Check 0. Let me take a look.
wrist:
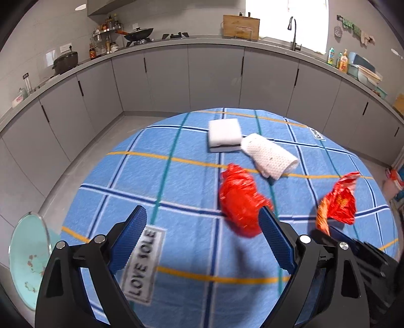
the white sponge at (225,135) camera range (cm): 24
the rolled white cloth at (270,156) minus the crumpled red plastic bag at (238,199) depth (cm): 6
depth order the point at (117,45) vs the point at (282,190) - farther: point at (117,45)
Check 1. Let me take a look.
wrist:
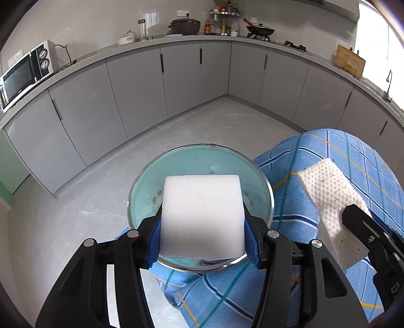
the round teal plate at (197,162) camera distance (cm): 32
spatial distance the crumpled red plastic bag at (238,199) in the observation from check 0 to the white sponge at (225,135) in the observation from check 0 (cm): 12
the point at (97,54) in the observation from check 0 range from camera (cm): 125
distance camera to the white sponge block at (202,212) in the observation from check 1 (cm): 9
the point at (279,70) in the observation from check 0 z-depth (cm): 90
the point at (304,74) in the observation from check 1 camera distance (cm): 95
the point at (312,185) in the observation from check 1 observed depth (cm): 11
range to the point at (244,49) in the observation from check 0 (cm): 87
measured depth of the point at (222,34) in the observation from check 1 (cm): 149
